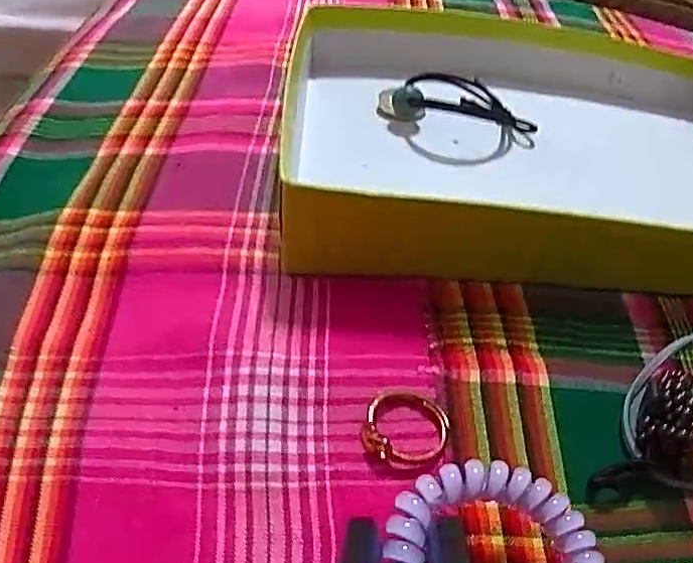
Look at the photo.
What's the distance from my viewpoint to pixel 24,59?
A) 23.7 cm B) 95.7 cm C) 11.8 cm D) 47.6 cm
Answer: D) 47.6 cm
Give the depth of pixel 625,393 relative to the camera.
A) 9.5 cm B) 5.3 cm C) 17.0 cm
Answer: C) 17.0 cm
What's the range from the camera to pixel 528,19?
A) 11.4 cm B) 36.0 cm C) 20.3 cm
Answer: B) 36.0 cm
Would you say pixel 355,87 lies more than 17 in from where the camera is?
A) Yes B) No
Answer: B) No
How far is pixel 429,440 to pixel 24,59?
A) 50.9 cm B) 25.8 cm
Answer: A) 50.9 cm
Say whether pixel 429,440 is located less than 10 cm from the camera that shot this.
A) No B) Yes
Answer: A) No
